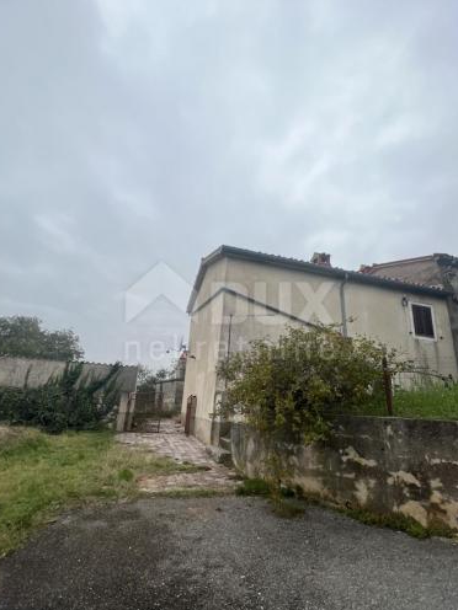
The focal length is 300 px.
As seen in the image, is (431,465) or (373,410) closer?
(431,465)

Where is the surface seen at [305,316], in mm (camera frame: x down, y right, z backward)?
(419, 2534, -9838)

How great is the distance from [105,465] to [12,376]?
420 inches

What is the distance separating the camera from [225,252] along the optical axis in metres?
9.57

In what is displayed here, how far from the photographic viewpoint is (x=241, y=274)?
9555mm

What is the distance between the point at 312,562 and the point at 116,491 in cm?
296

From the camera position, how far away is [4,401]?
391 inches

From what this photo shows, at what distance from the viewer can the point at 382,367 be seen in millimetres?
4162

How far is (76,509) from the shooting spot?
147 inches

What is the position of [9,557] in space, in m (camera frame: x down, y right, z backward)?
(2.28, -1.97, -2.64)

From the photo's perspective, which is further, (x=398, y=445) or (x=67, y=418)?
(x=67, y=418)

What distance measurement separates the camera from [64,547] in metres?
2.82

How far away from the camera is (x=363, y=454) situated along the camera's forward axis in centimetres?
361

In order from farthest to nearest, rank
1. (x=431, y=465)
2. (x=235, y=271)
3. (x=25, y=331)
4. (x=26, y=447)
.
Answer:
(x=25, y=331), (x=235, y=271), (x=26, y=447), (x=431, y=465)

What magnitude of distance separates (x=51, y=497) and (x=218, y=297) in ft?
21.2

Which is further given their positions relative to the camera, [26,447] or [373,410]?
[26,447]

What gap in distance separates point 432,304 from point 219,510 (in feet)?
38.7

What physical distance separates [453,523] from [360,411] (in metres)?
1.46

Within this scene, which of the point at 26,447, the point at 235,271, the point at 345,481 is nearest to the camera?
the point at 345,481

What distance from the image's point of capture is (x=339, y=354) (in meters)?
4.07

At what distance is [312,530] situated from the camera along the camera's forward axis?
323 centimetres

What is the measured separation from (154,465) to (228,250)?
20.7 feet

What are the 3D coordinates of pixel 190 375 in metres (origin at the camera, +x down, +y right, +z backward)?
(2.95, -1.58, -12.24)
